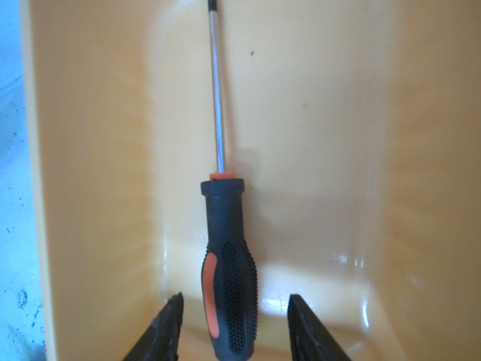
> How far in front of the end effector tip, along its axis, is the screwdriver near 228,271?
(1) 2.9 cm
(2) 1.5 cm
2
